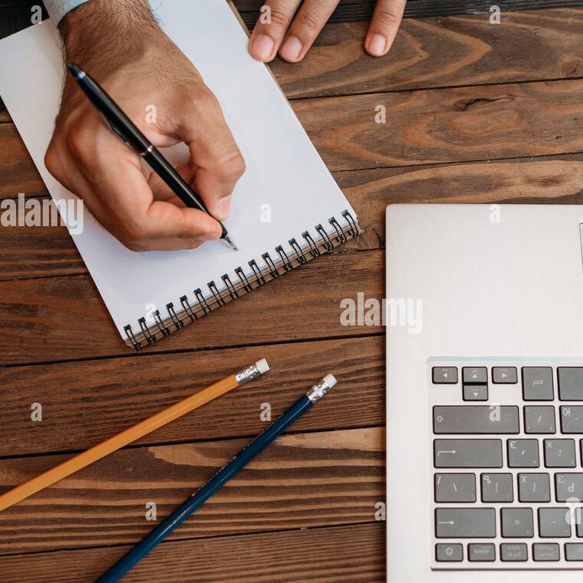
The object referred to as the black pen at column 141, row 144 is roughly 12 centimeters long.
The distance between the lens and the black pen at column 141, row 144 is 42 centimeters.
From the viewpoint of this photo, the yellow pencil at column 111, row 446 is 45 centimeters away.
